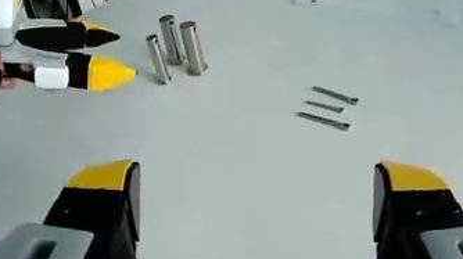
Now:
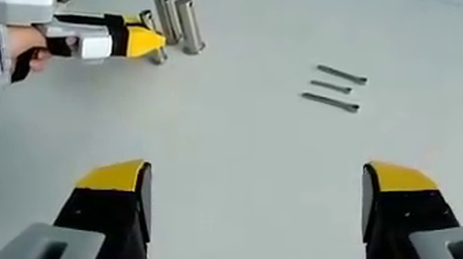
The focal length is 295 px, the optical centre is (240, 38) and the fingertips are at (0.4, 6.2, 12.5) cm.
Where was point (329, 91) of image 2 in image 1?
[323, 110]
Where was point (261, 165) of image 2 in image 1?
[259, 178]
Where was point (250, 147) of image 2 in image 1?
[248, 162]
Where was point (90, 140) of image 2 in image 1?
[95, 153]
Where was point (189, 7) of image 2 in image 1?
[192, 31]
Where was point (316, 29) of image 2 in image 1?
[313, 52]
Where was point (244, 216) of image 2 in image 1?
[243, 225]
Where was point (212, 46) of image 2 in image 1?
[214, 67]
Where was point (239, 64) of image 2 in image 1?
[239, 85]
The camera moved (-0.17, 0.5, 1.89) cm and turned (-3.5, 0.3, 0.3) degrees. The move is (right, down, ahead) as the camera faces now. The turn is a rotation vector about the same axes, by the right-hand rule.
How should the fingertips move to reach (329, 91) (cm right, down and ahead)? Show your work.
Same point in image 1: (323, 110)
Lens distortion: small
Without the rotation = (323, 110) rotated by (3.5, -0.3, -0.3) degrees = (321, 91)
Parallax in x = 321 - 329 = -8 px, too small to triangulate
Estimated depth ≈ 26.1 cm
Right of the camera ≈ 8.2 cm
Down from the camera ≈ 4.9 cm
From the fingertips = (right, down, depth) - fingertips = (8.2, 4.9, 26.1) - (0.4, 6.2, 12.5) = (7.8, -1.3, 13.6) cm
Between the fingers? no
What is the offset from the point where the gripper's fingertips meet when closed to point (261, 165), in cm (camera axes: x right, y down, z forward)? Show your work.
Same point in image 1: (259, 178)
Lens distortion: too large to triangulate
Estimated depth ≈ 20.5 cm
Right of the camera ≈ 1.5 cm
Down from the camera ≈ 9.5 cm
From the fingertips = (right, down, depth) - fingertips = (1.5, 9.5, 20.5) - (0.4, 6.2, 12.5) = (1.1, 3.3, 8.0) cm
Between the fingers? no
